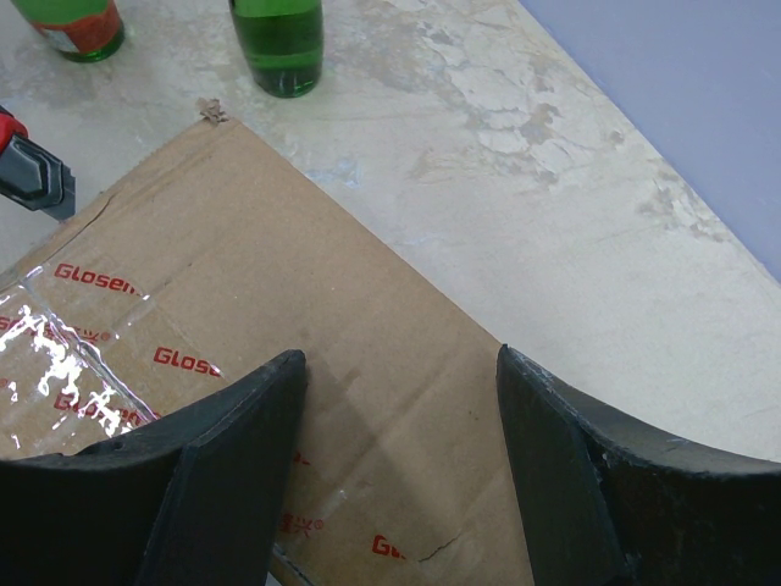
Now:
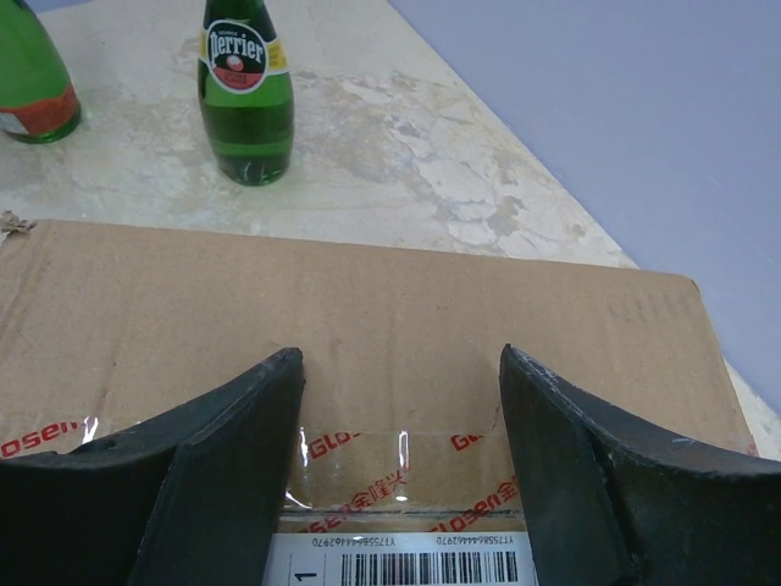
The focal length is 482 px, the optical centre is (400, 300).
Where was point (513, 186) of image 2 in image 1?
[549, 93]
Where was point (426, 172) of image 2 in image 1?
[458, 81]
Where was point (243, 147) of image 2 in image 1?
[275, 58]
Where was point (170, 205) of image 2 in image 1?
hidden
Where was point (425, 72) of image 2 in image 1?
out of view
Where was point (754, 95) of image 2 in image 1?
out of view
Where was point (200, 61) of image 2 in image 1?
out of view
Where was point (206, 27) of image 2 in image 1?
out of view
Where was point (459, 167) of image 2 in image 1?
[493, 75]
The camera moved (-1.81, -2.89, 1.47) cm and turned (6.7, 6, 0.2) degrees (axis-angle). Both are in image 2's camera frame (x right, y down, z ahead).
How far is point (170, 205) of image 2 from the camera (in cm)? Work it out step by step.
Match in image 1: hidden, so can't triangulate
Estimated depth ≈ 37.7 cm
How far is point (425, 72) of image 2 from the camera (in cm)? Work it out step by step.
Match in image 1: out of view, so can't triangulate
Estimated depth ≈ 49.2 cm
